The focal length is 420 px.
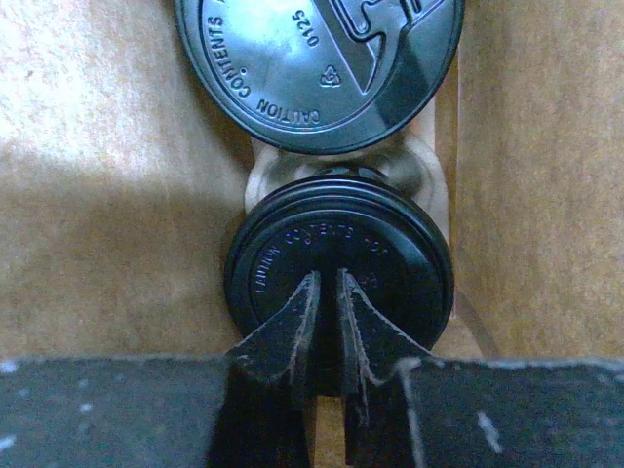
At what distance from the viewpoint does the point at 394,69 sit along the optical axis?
0.428 feet

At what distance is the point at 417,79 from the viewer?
0.132m

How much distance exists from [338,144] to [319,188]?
16mm

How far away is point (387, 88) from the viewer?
0.433 ft

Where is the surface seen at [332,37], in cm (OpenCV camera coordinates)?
(0.7, -6.0, 12.7)

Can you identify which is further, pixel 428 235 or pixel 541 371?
pixel 428 235

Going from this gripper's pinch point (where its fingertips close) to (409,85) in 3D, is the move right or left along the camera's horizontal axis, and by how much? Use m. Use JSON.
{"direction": "right", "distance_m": 0.025}

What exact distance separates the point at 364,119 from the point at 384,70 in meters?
0.016

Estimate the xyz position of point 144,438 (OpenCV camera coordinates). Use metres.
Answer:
(-0.012, 0.015, 0.031)

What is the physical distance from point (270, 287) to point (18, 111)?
9.0 centimetres

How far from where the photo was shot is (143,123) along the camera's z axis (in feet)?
0.410

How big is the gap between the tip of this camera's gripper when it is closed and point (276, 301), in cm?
2.1

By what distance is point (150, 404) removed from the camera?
0.106ft

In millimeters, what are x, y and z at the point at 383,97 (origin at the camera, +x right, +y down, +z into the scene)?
(23, -43, 133)

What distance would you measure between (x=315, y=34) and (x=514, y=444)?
0.125 meters

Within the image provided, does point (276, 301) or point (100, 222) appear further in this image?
point (276, 301)

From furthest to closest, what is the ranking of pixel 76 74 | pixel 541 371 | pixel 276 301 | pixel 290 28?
1. pixel 276 301
2. pixel 290 28
3. pixel 76 74
4. pixel 541 371

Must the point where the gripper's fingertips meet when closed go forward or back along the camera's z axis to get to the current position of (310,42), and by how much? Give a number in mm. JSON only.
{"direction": "back", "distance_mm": 21}

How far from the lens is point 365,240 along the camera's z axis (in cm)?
14.0

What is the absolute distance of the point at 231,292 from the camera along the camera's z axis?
0.509 feet

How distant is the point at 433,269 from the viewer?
0.141 metres

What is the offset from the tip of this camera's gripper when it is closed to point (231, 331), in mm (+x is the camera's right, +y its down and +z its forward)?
(-38, 21, 20)

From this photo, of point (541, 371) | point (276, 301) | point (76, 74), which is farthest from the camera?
point (276, 301)

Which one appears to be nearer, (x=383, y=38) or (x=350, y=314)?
(x=350, y=314)

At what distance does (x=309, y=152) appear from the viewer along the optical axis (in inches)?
5.53
